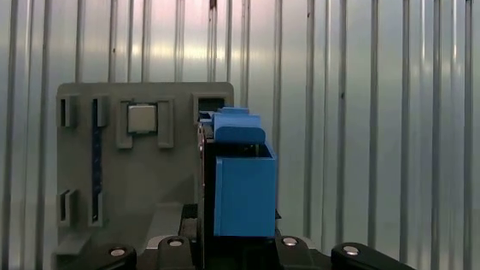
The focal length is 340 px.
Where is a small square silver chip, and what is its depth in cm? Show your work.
Location: (142, 118)
Edges: (142, 103), (142, 133)
Apparent span = 133 - 103 = 30 px
Real span ≈ 3.4 cm
Depth = focal length × real span / apparent span = 340 × 3.4 / 30 = 38.5 cm
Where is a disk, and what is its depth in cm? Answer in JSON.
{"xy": [241, 180], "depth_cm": 11.2}
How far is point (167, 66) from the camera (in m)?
0.410
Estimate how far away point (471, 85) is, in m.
0.418
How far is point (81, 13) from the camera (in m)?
0.413
